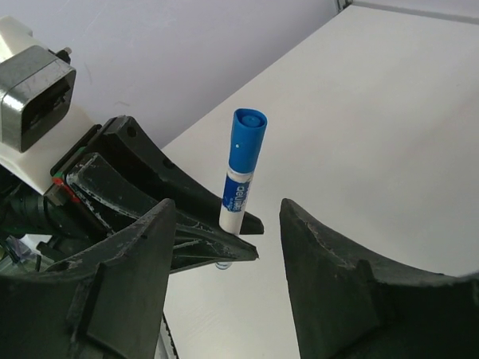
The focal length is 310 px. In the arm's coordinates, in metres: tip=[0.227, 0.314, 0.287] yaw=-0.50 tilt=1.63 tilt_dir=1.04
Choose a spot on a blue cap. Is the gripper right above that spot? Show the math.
Blue cap: at (250, 122)
Going straight down, the gripper lands at: (346, 339)
Gap right in the picture: about 0.022 m (as if seen from straight overhead; perspective puts the point's pixel left of the landing spot)
Gap up in the picture: about 0.029 m
Picture right, in the arm's axes = (cos(yaw), sin(yaw)) = (cos(-0.50), sin(-0.50)) = (0.878, -0.479)
Picture up, in the arm's axes = (-sin(yaw), cos(yaw)) = (0.479, 0.878)
Move = gap right * picture right + gap up * picture up = 0.022 * (0.878, -0.479) + 0.029 * (0.479, 0.878) = (0.033, 0.015) m
Target = tip + move = (0.227, 0.314) + (0.033, 0.015) = (0.260, 0.329) m
Distance to move = sqrt(0.033^2 + 0.015^2) = 0.036 m
Lined up (within 0.02 m)? 0.036 >= 0.02, so no
